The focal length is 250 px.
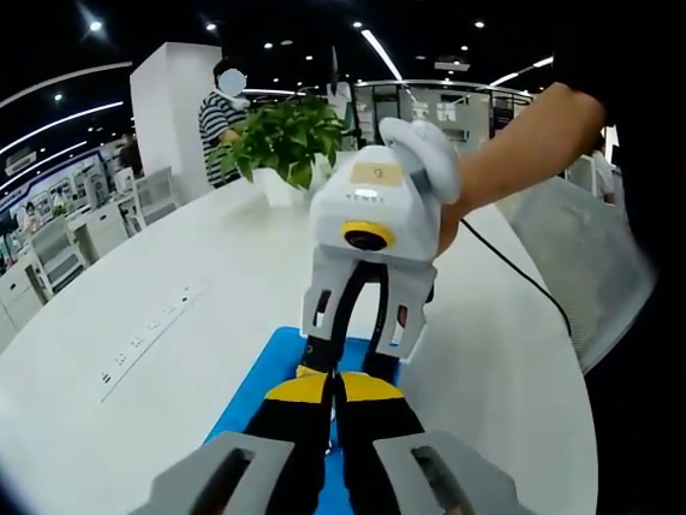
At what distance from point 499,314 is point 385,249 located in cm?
25.5

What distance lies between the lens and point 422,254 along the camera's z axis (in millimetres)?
139

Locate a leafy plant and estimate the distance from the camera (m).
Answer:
[285,137], 0.571 m

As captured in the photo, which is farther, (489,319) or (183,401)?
(489,319)

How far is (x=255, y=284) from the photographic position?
1.308 ft

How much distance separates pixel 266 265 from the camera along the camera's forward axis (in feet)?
1.470

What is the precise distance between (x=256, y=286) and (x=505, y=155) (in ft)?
1.245

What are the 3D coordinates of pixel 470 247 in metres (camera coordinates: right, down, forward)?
(0.245, -0.020, 0.445)

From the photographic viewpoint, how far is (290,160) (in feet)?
2.018

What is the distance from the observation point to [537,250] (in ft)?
1.270

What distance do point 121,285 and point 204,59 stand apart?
355.8 centimetres

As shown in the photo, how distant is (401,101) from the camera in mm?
5032

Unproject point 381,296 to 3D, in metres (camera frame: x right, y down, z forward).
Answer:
(0.026, 0.027, 0.171)

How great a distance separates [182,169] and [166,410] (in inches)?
120.63

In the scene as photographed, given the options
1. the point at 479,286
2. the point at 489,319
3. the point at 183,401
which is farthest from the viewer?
the point at 479,286

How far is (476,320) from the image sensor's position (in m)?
0.287

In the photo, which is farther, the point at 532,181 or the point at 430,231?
the point at 532,181

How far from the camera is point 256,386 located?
0.193 meters
